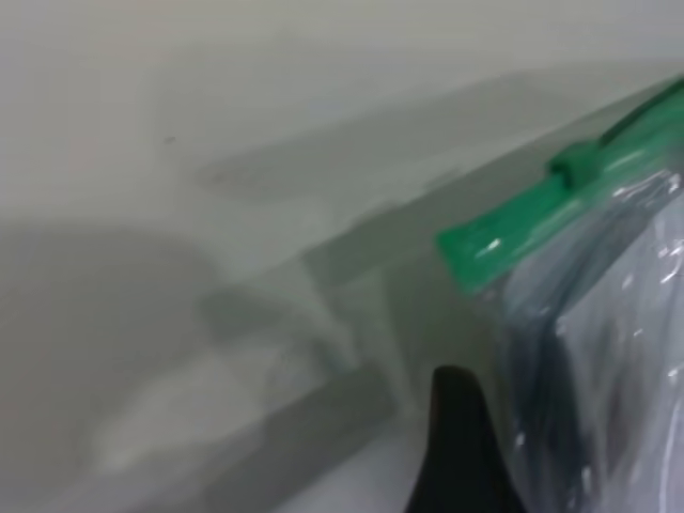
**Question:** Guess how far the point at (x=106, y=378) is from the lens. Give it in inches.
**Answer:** 4.6 in

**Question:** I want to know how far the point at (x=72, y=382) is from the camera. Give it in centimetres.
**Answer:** 11.4 cm

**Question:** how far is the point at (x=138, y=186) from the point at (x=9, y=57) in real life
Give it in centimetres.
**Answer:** 3.0 cm

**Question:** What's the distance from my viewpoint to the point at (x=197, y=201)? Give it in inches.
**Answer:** 5.1 in

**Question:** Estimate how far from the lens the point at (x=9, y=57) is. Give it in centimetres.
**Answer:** 11.4 cm

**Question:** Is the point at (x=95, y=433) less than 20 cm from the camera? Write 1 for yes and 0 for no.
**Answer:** 1

